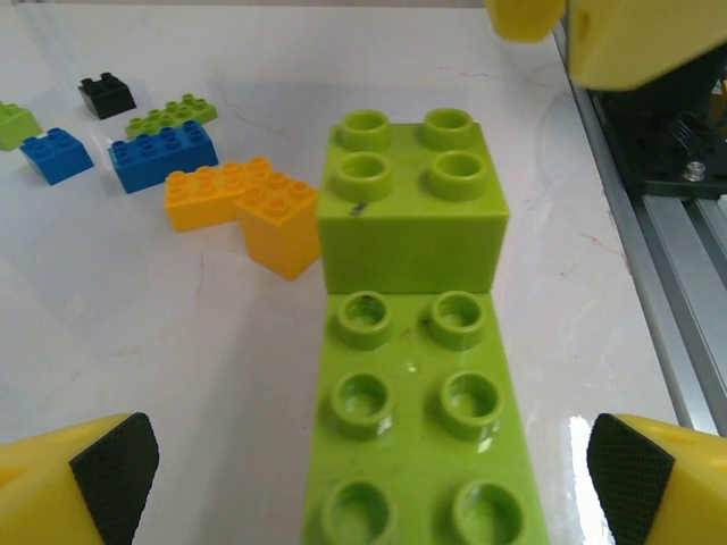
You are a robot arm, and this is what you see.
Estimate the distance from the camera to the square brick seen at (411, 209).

8.7 cm

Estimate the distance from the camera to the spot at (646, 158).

28.5 cm

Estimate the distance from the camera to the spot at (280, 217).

21.0 cm

